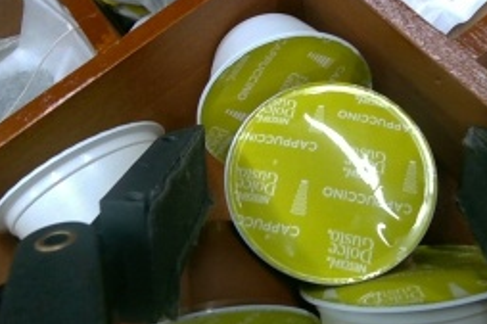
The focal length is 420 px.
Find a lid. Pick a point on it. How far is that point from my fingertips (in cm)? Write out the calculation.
Where the fingertips would meet: at (329, 148), depth: about 11.2 cm
Lid: at (328, 173), depth: about 10.4 cm
Ahead = object depth - fingertip depth = 10.4 - 11.2 = -0.8 cm
Right of the fingertips: about -0.1 cm
Down from the fingertips: about 0.6 cm
Distance = sqrt(ahead^2 + right^2 + down^2) = sqrt((-0.8)^2 + (-0.1)^2 + 0.6^2) = 1.0 cm
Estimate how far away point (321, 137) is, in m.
0.11
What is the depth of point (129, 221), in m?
0.06
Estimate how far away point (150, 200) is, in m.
0.06
